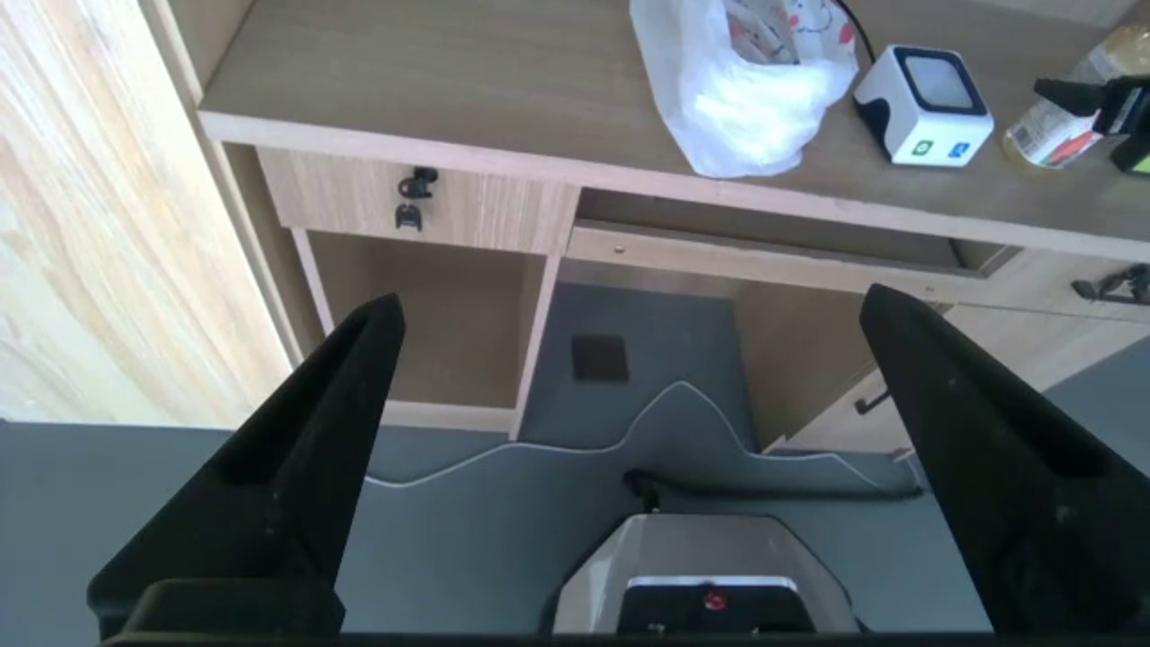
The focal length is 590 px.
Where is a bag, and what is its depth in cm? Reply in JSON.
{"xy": [728, 105], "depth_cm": 48.1}
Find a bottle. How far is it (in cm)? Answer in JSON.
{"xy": [1052, 135], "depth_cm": 61.8}
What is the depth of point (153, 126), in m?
0.485
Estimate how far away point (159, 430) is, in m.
1.003
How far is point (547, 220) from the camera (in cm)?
60.3
